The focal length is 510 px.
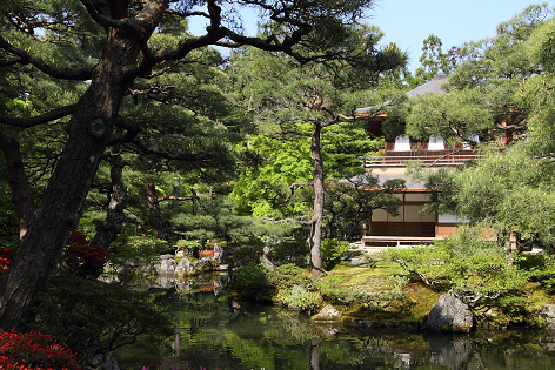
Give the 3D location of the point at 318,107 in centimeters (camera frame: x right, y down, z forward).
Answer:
(105, -200, 1328)

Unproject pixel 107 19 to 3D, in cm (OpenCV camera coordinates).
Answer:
(-174, -170, 527)

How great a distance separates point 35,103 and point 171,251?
444 inches

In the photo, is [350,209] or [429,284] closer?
[429,284]

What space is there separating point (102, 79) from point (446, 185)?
9951 mm

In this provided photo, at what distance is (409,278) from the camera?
12.5 m

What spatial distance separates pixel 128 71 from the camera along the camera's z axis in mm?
5479

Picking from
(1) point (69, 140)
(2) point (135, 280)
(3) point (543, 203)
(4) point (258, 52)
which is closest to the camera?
(1) point (69, 140)

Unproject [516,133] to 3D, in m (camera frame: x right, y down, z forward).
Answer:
(8.61, -1.85, 18.50)

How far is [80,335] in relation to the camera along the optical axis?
203 inches

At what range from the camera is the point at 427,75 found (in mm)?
40176

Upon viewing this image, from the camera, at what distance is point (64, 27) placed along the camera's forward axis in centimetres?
894

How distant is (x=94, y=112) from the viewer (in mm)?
5346

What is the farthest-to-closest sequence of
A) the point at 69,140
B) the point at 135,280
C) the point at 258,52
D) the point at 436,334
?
the point at 135,280 → the point at 258,52 → the point at 436,334 → the point at 69,140

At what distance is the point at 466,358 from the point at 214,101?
666 cm

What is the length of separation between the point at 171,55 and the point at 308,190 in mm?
11259

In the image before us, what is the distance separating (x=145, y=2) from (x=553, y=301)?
410 inches

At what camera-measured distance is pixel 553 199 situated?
8673mm

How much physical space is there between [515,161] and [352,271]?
17.4 feet

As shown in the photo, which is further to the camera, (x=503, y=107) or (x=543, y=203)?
(x=503, y=107)

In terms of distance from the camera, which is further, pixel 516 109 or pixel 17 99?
pixel 516 109

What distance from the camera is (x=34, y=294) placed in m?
4.94

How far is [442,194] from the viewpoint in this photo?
13805mm
